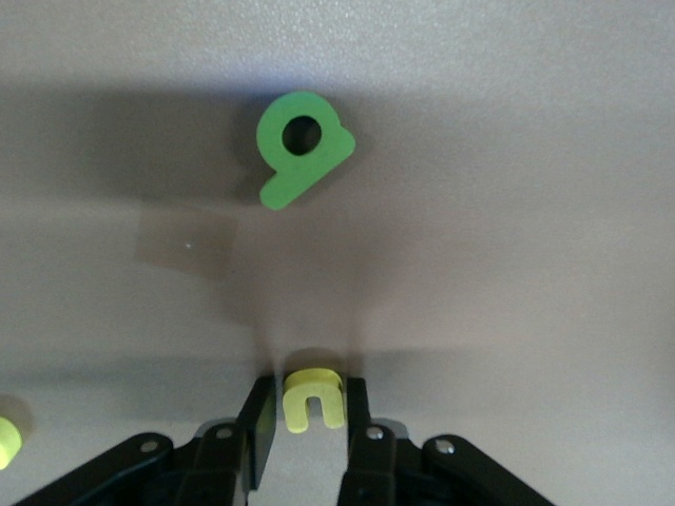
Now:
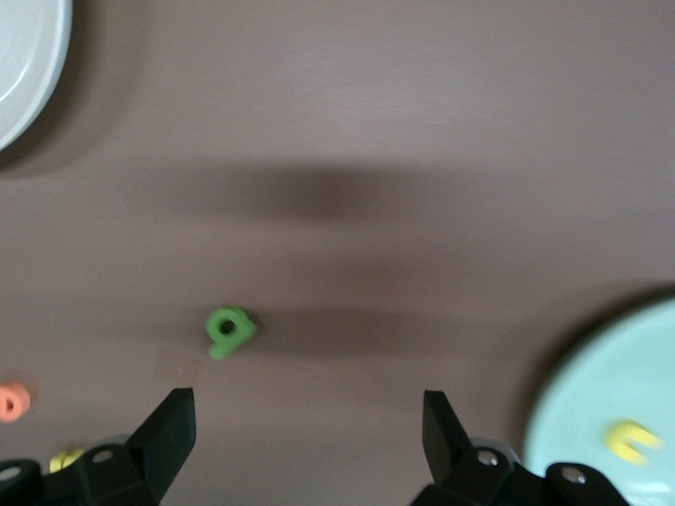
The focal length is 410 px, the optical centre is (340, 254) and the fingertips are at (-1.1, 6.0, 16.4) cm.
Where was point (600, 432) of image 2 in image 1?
out of view
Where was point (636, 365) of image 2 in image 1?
out of view
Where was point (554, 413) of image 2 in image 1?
out of view
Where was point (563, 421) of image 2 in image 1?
out of view
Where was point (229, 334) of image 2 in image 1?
[304, 151]
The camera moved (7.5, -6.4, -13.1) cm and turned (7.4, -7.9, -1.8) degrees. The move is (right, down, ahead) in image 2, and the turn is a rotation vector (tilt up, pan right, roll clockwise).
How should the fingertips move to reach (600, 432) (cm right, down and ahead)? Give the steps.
In image 1: out of view, so can't triangulate
Depth by eye ≈ 25.3 cm
Right of the camera ≈ 16.3 cm
Down from the camera ≈ 11.2 cm
From the fingertips = (right, down, depth) − fingertips = (16.3, 11.2, 25.3) − (-1.1, 6.0, 16.4) = (17.4, 5.2, 8.9) cm
Would the fingertips close on that exact spot? no
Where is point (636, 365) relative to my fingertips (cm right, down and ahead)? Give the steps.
In image 1: out of view, so can't triangulate
Depth by eye ≈ 24.0 cm
Right of the camera ≈ 17.6 cm
Down from the camera ≈ 6.6 cm
From the fingertips = (right, down, depth) − fingertips = (17.6, 6.6, 24.0) − (-1.1, 6.0, 16.4) = (18.7, 0.6, 7.6) cm
Would the fingertips close on that exact spot? no
